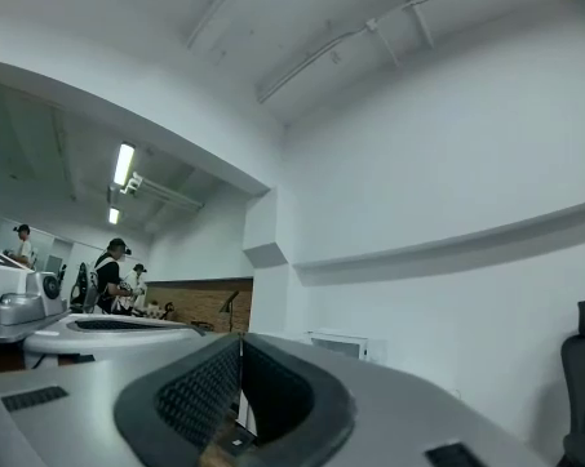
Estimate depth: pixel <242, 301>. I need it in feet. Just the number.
6.7
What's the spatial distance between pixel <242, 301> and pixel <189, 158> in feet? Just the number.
5.1
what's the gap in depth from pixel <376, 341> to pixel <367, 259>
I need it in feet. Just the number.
1.8
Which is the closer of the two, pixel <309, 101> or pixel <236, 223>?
pixel <309, 101>
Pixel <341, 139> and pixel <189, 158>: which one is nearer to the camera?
pixel <189, 158>
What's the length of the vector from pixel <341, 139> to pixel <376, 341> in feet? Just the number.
4.9
